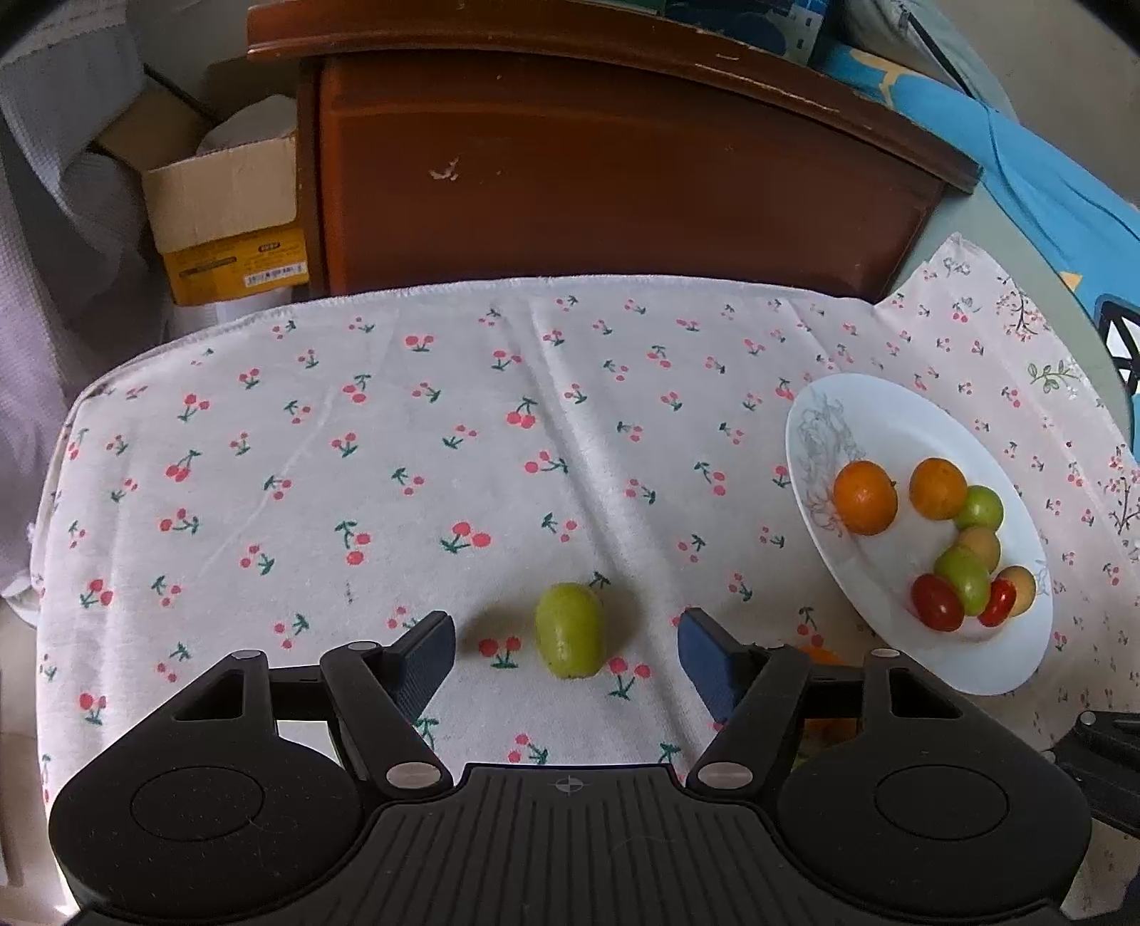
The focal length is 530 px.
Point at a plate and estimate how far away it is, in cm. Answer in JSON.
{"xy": [848, 416], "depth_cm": 27.6}
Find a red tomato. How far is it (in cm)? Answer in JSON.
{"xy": [935, 602], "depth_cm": 19.6}
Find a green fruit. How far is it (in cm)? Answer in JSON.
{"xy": [568, 615], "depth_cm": 16.4}
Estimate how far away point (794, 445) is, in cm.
24.0
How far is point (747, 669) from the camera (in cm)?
10.2
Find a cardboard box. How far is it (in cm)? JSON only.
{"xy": [223, 210], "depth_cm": 28.9}
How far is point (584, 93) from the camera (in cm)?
21.0
